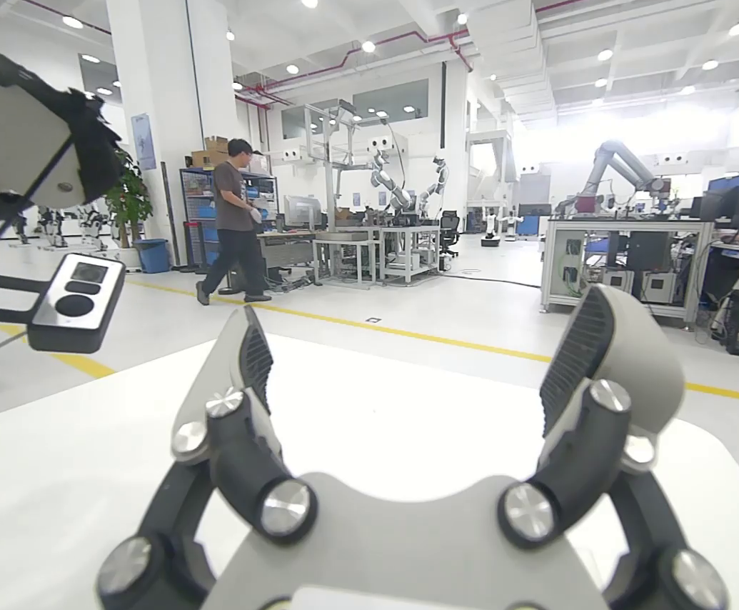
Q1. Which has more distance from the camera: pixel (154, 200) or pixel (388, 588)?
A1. Between pixel (388, 588) and pixel (154, 200), the one lying at greater depth is pixel (154, 200).

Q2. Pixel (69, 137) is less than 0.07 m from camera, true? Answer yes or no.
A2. No.

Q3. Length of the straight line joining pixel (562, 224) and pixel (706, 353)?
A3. The distance from pixel (562, 224) to pixel (706, 353) is 1.50 m.

